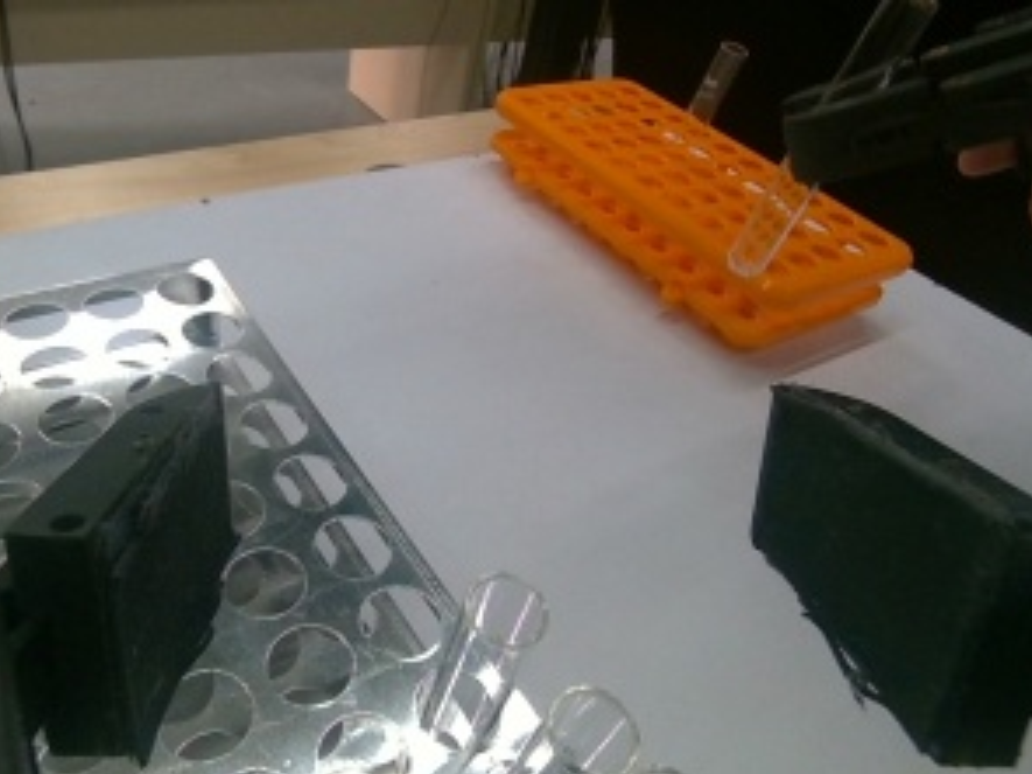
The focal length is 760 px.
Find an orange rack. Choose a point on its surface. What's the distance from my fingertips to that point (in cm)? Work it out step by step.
Where the fingertips would meet: at (483, 434), depth ≈ 11.2 cm
Orange rack: at (648, 180), depth ≈ 43.3 cm
Ahead = object depth - fingertip depth = 43.3 - 11.2 = 32.1 cm
Right of the fingertips ≈ 12.3 cm
Down from the fingertips ≈ -14.0 cm
Distance = √(ahead² + right² + down²) = √(32.1² + 12.3² + (-14.0)²) = 37.1 cm
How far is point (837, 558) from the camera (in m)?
0.087
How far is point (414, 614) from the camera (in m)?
0.178
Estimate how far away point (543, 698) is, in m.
0.246
